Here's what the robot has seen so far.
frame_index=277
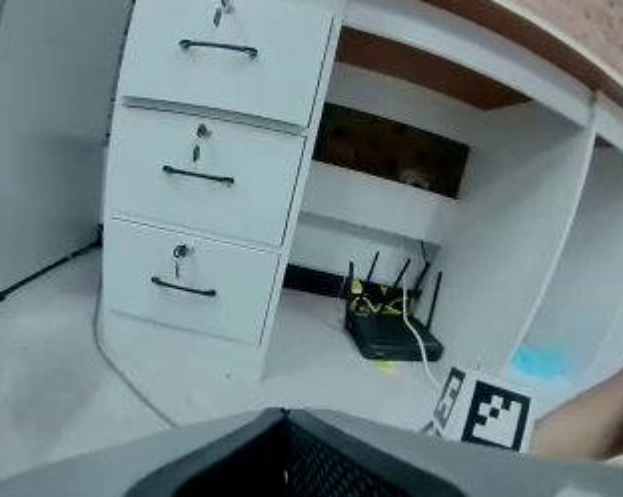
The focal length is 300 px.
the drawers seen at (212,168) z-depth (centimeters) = 43.1
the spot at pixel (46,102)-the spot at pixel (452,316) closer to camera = spot at pixel (46,102)
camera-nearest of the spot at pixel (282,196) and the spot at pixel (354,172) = spot at pixel (282,196)
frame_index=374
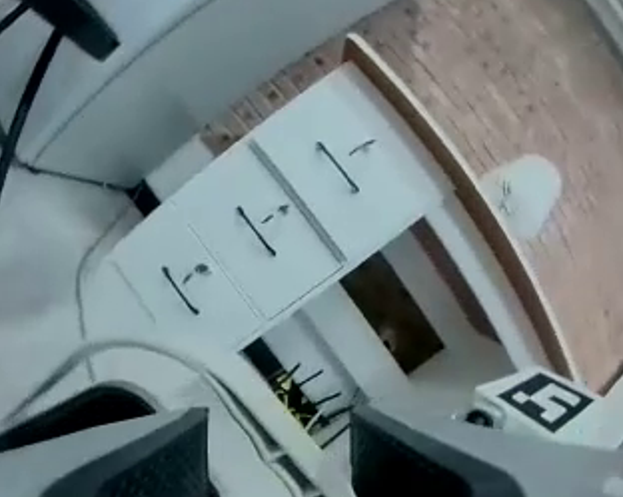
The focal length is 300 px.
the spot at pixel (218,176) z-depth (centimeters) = 54.1
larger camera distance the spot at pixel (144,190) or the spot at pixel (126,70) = spot at pixel (144,190)
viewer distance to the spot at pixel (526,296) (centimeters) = 55.7
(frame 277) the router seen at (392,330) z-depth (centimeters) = 82.3
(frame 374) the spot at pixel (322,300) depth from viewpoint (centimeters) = 96.2
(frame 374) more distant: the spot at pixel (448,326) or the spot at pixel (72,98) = spot at pixel (448,326)
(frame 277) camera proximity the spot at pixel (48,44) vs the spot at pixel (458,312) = spot at pixel (48,44)
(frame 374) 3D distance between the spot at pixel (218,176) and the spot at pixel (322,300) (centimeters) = 55.9
